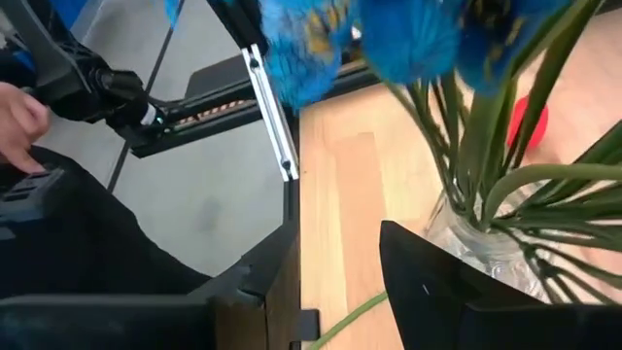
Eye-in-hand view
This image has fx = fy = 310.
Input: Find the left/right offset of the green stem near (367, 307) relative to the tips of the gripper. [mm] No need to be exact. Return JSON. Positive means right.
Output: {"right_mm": 37}
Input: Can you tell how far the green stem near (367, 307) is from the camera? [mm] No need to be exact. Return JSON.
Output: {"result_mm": 266}
